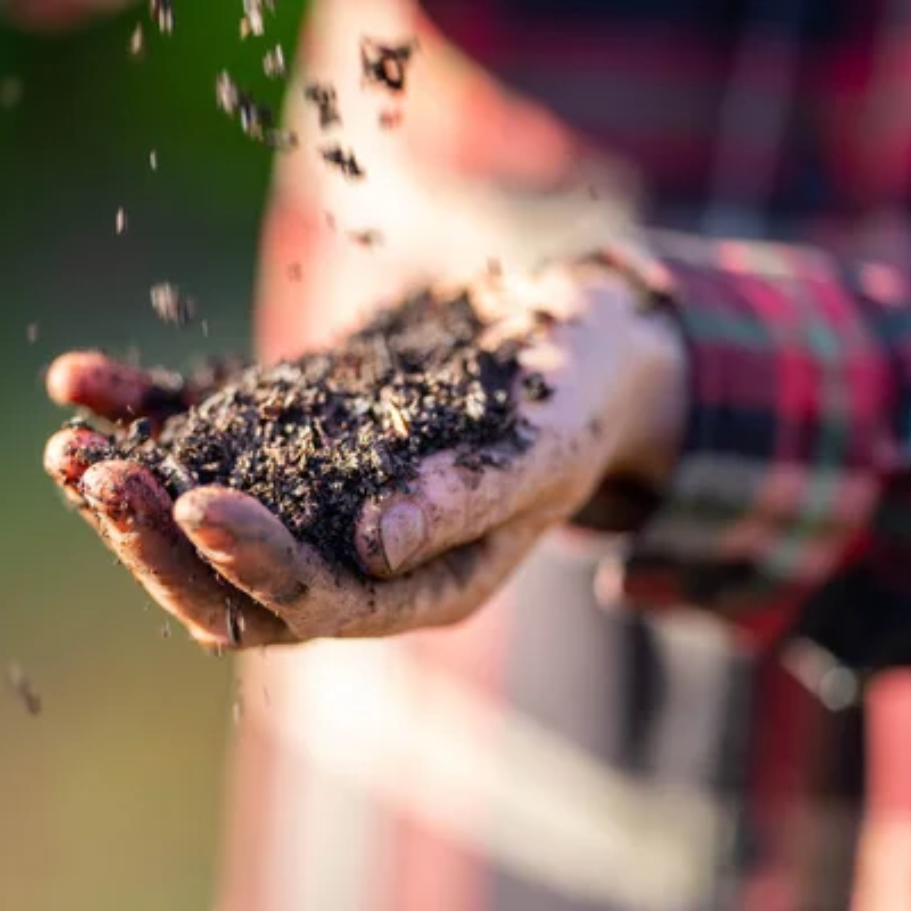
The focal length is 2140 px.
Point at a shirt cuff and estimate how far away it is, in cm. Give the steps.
Position in the image: (764, 436)
Edges: (745, 636), (777, 244)
Span in the image = sqrt((777 - 745)**2 + (636 - 244)**2) = 393 px
Real span ~ 9.5 cm
Depth = focal length * real span / span in the image = 2140 * 9.5 / 393 = 51.7 cm
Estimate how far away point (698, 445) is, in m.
0.506
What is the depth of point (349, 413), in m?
0.460
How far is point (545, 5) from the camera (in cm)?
60.6
